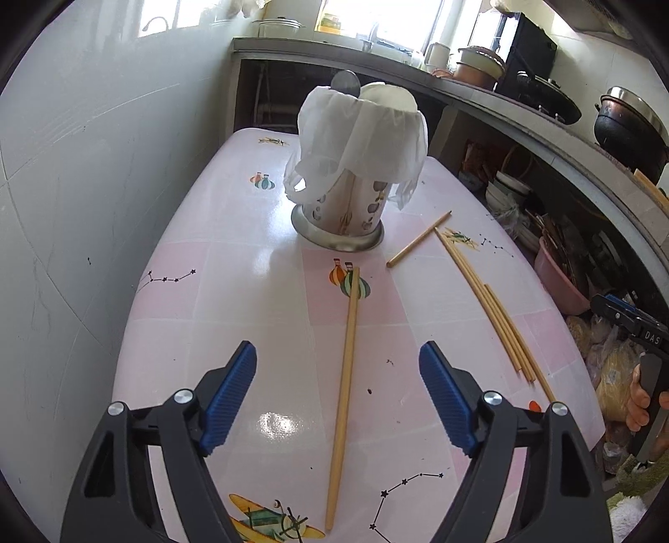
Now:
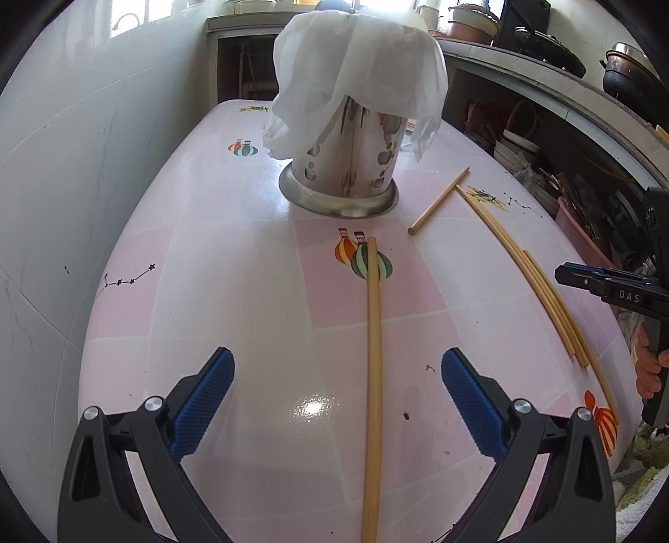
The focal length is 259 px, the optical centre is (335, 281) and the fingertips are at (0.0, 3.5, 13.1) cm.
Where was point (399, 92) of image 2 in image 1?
[386, 164]
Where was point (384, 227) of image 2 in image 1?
[368, 260]
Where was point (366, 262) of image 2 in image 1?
[351, 285]
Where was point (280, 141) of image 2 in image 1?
[298, 193]
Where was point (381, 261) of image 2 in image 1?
[362, 285]
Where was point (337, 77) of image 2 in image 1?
[343, 153]
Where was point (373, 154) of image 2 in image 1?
[364, 205]
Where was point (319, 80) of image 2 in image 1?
[330, 152]
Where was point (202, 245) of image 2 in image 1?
[232, 260]
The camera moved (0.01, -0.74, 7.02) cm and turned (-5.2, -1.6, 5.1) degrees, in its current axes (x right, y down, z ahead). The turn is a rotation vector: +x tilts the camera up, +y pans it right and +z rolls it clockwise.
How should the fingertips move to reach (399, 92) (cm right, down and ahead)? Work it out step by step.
Same point in image 1: (386, 164)
Lens distortion: too large to triangulate
Depth by eye: about 12.5 cm
Right of the camera: about 4.0 cm
Down from the camera: about -11.7 cm
From the fingertips = (right, down, depth) - fingertips = (4.0, -11.7, 12.5) - (0.0, 3.5, 13.1) = (4.0, -15.2, -0.6) cm
Between the fingers? no
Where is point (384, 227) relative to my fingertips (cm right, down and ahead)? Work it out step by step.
Same point in image 1: (368, 260)
Lens distortion: too large to triangulate
Depth by eye: about 21.3 cm
Right of the camera: about 4.2 cm
Down from the camera: about -4.6 cm
From the fingertips = (right, down, depth) - fingertips = (4.2, -4.6, 21.3) - (0.0, 3.5, 13.1) = (4.2, -8.1, 8.2) cm
Between the fingers? no
